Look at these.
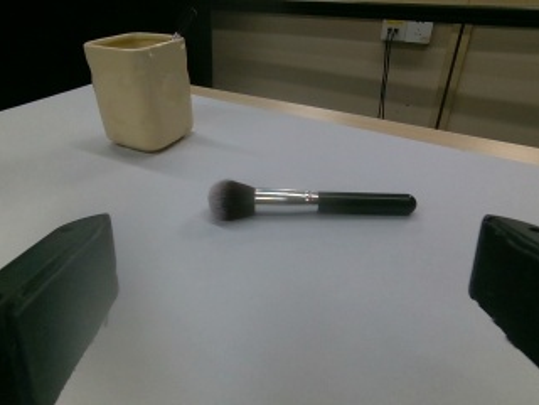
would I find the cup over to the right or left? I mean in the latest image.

left

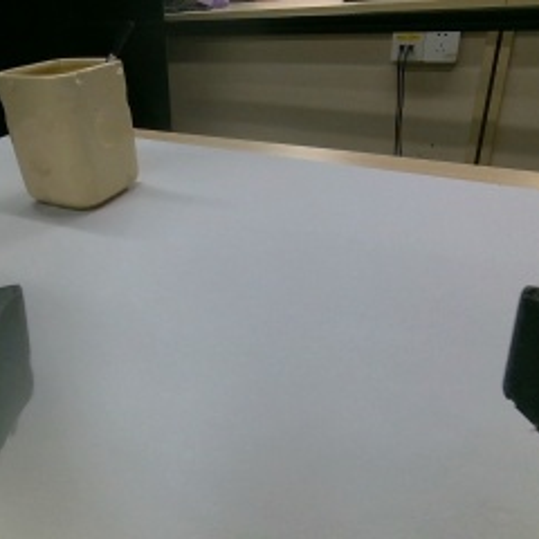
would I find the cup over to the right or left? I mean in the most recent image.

left

